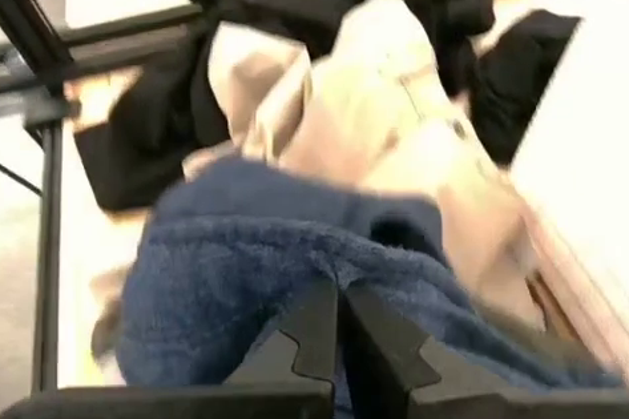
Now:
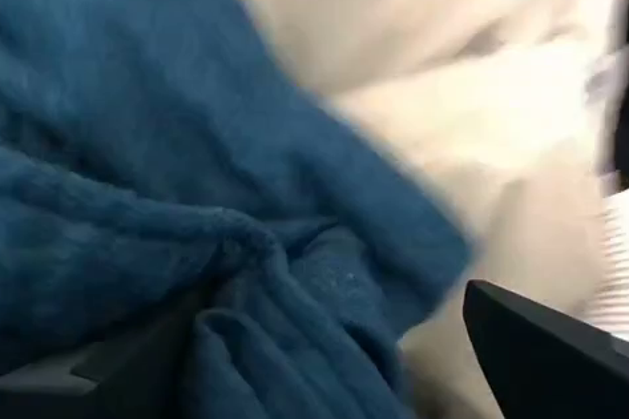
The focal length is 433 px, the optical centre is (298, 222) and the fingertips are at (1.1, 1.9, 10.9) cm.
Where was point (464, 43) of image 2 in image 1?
[384, 143]
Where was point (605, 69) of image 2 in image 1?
[460, 117]
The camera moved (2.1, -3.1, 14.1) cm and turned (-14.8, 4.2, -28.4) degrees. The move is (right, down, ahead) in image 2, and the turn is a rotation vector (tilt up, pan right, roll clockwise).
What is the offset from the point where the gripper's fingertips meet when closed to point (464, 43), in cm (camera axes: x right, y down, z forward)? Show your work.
Match in image 1: (384, 143)
Lens distortion: small
Corrected for the turn = (384, 143) rotated by (14.8, -4.2, 28.4) degrees = (414, 73)
Shift in x = 414 - 464 = -50 px
Pixels from centre = 414 - 298 = 116 px
Depth = (focal length * move right - pixels from centre * move ahead) / shift = (433 * 2.1 - 116 * 14.1) / (-50) = (909.3 - 1635.6) / (-50) = -726.3 / (-50) = 14.5 cm
Right of the camera = (x - centre x) * depth / focal length = (464 - 298) * 14.5 / 433 = 5.6 cm
Down from the camera = (y - centre y) * depth / focal length = (43 - 222) * 14.5 / 433 = -6.0 cm
Offset = (right, down, depth) - fingertips = (5.6, -6.0, 14.5) - (1.1, 1.9, 10.9) = (4.5, -7.9, 3.6) cm
Between the fingers? no
